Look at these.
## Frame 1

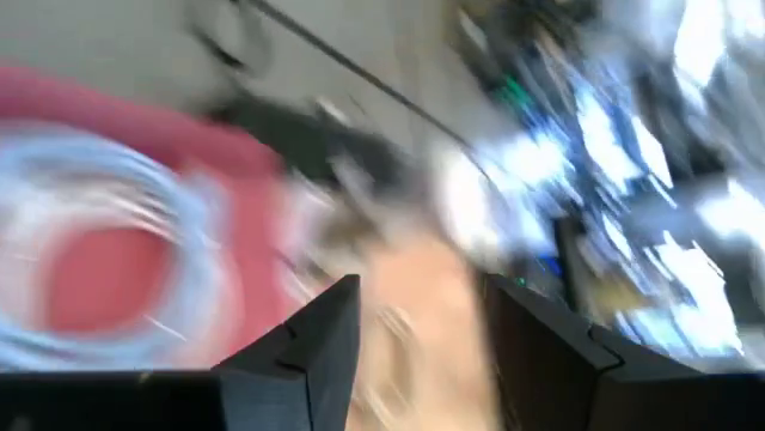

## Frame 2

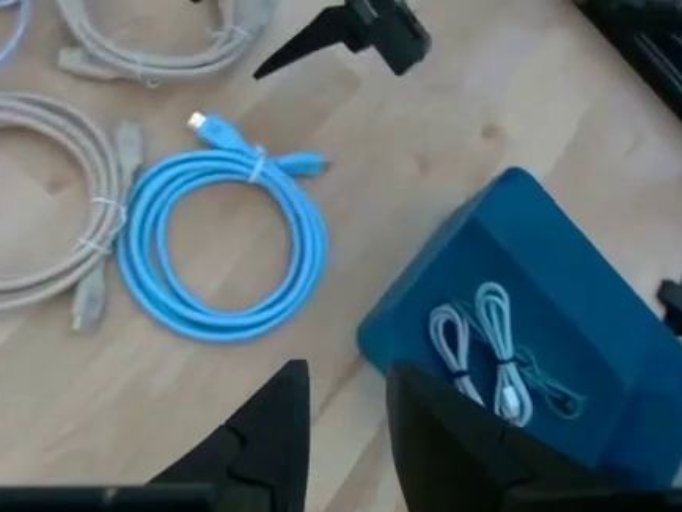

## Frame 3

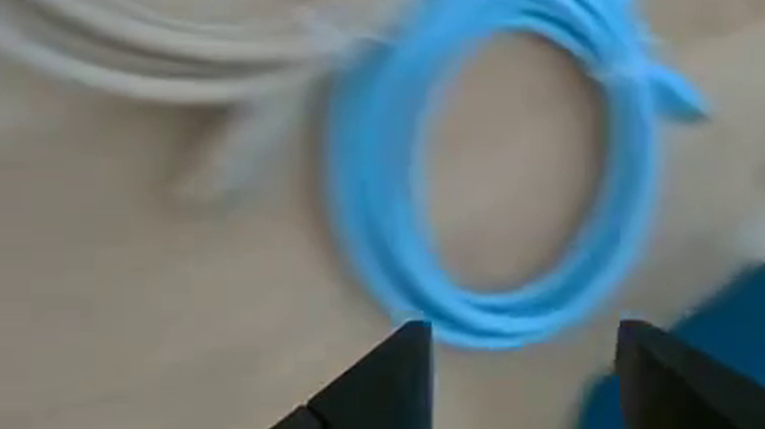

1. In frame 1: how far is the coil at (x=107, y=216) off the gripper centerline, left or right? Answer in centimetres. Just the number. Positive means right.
-17.4
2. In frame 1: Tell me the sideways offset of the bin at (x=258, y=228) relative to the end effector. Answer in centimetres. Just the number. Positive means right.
-10.6
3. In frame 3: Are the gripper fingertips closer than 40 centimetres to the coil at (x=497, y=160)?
Yes
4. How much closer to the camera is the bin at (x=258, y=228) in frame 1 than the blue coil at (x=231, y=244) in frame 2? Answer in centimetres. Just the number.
8.8
